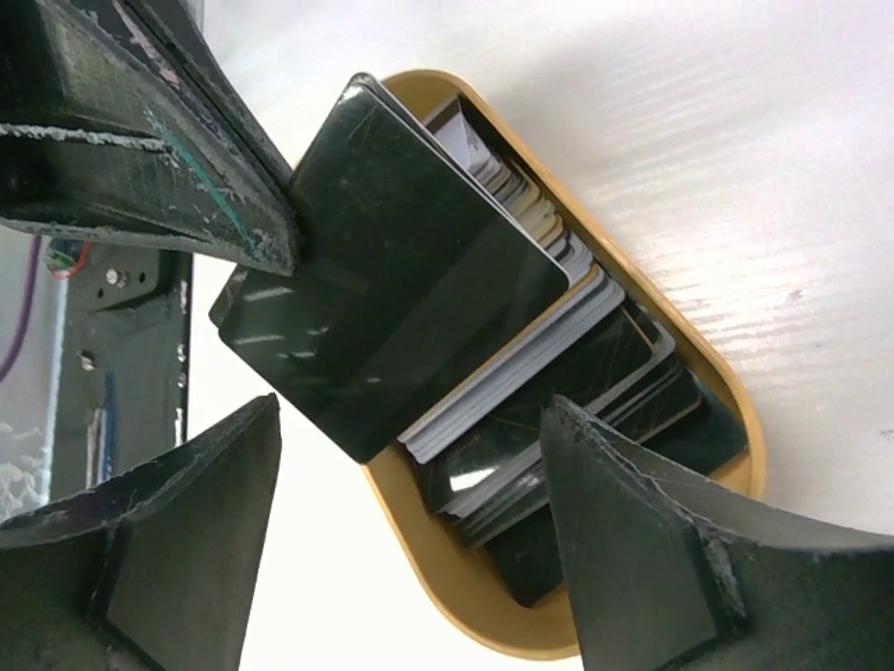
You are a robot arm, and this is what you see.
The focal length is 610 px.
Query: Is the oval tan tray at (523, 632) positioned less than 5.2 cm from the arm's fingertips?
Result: no
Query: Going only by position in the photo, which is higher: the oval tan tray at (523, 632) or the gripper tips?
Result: The gripper tips are higher in the photo.
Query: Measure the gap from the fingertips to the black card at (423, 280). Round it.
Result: About 4 cm from the black card at (423, 280).
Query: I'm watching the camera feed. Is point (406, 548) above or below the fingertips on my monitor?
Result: In the picture, point (406, 548) is below the fingertips.
